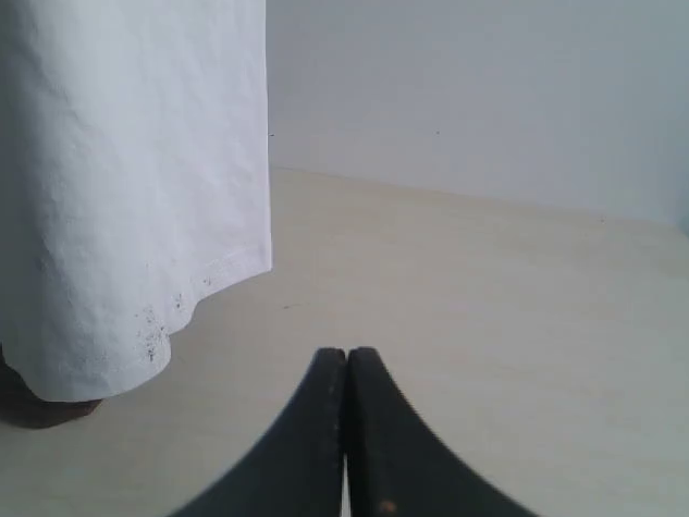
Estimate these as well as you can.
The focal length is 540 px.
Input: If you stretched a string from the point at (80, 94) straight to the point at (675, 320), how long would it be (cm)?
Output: 55.1cm
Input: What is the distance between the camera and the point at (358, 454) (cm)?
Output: 8.7cm
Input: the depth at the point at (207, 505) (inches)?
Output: 2.5in
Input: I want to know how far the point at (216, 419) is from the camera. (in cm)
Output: 35.1cm
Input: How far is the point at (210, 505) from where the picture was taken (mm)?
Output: 64mm
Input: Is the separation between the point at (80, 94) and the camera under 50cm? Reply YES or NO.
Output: YES
